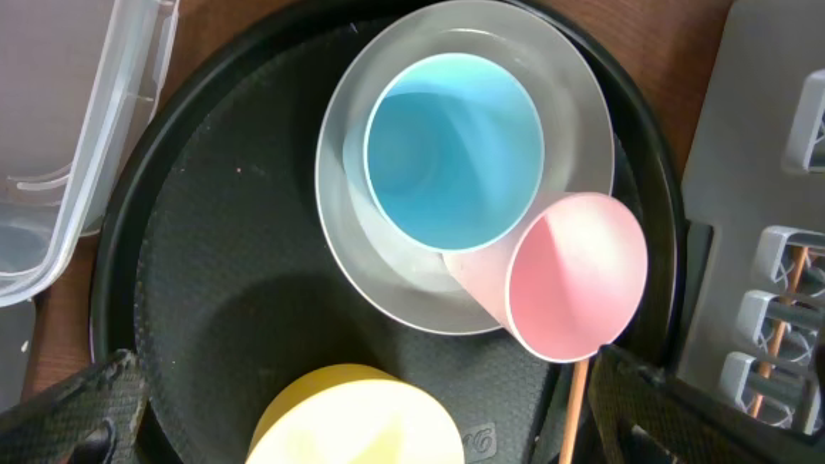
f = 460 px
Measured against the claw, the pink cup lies right.
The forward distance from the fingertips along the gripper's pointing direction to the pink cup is 10.2 cm.
